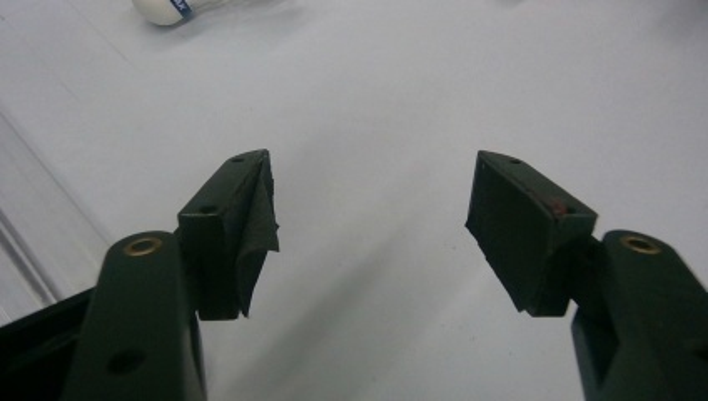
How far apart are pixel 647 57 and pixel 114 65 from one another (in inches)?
12.02

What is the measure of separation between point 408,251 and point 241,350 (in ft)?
0.265

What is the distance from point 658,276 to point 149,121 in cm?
19.8

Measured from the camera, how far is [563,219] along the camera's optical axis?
75 millimetres

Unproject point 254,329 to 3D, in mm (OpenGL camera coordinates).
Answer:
(-40, -52, -146)

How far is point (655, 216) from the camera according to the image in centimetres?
18.1

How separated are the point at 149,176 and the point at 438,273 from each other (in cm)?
13.8

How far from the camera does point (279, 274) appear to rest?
0.155m

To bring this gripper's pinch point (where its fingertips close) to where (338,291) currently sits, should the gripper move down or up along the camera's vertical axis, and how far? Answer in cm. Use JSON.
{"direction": "down", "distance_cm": 4.3}

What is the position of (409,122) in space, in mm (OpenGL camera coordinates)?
(29, 41, -188)

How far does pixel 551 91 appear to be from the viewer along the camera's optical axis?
8.04 inches

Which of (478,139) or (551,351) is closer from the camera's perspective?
(551,351)

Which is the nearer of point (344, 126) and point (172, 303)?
point (172, 303)

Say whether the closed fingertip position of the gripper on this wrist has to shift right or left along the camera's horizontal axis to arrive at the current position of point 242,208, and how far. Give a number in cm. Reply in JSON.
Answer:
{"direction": "left", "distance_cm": 3.1}

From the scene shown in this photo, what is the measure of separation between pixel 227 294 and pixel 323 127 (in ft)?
0.389

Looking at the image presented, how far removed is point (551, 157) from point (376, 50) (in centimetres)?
11.1

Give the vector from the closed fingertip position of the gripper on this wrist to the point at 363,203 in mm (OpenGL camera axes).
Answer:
(-1, -6, -62)

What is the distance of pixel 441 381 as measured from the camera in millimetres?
146

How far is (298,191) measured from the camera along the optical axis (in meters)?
0.169

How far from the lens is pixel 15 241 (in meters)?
0.149

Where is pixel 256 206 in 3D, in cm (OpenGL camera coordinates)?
(-2.5, -0.1, -9.4)

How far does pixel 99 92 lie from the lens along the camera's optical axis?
0.179 metres

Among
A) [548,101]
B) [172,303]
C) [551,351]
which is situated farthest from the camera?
[548,101]

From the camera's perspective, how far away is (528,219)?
84mm

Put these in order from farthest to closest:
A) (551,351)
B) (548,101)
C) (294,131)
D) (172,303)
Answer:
(548,101), (294,131), (551,351), (172,303)

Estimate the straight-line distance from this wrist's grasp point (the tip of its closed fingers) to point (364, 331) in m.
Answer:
0.072

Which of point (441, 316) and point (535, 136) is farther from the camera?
point (535, 136)
